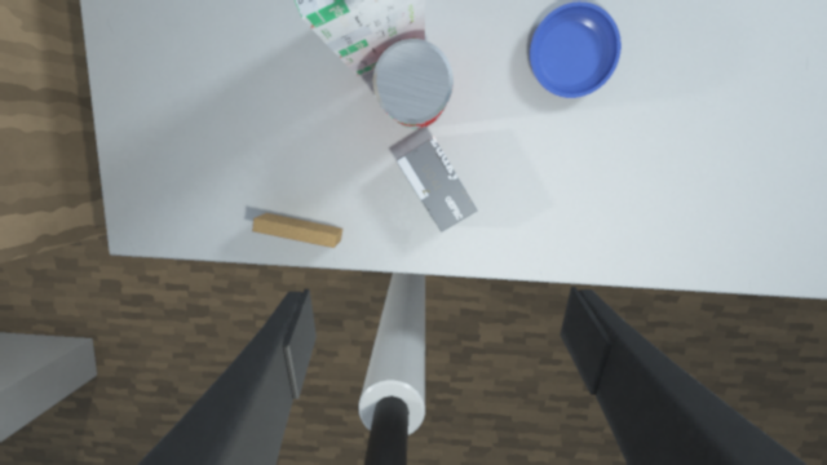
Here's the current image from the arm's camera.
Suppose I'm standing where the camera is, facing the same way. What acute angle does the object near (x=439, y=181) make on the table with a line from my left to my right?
58°

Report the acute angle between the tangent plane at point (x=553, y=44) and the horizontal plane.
0°

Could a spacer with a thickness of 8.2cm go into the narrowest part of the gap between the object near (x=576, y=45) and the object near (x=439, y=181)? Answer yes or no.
Yes

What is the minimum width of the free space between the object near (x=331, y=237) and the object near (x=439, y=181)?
10.6cm

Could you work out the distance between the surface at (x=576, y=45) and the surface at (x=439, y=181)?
21.8cm

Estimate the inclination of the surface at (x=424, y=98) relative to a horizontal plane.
0°

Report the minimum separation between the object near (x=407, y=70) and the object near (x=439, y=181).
1.4cm

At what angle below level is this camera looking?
78°

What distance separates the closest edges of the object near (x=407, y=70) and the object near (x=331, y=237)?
14.7cm

